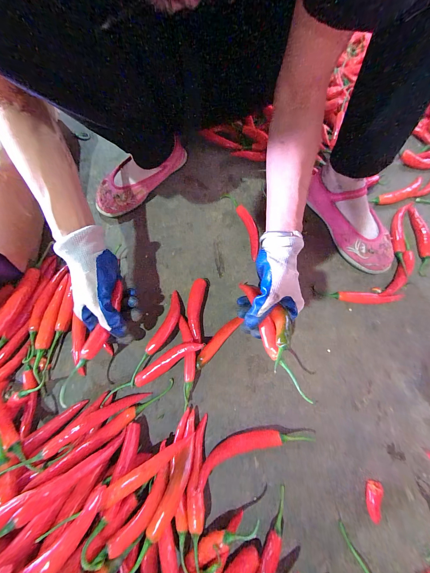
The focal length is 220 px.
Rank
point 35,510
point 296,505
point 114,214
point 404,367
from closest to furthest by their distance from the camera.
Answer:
point 35,510
point 296,505
point 404,367
point 114,214

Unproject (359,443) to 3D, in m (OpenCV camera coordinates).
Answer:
(0.205, 0.222, 0.312)

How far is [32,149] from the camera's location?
27.7 centimetres

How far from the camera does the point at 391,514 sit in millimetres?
281

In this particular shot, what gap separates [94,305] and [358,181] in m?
0.45

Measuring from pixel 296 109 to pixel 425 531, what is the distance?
1.818 ft

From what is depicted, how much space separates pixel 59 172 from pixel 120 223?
0.15m

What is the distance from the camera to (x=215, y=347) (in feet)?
1.15

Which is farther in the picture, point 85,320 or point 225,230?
point 225,230

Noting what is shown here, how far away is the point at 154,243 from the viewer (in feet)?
1.42

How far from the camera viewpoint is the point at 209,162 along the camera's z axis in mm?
505

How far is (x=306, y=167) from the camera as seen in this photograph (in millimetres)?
294

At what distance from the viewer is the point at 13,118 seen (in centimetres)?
26.6

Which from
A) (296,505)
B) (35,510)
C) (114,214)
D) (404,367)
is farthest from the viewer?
(114,214)

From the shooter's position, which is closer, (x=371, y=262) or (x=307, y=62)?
(x=307, y=62)

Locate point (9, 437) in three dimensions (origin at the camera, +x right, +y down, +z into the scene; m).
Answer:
(-0.268, 0.197, 0.287)

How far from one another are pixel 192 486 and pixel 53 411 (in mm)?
227

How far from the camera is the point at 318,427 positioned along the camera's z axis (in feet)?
1.04

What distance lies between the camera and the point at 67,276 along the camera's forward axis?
390 millimetres

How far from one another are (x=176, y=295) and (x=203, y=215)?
0.601ft

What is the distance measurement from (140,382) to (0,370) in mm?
214

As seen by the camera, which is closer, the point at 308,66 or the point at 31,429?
the point at 308,66

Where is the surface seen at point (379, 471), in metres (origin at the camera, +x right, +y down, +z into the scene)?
(0.224, 0.251, 0.299)
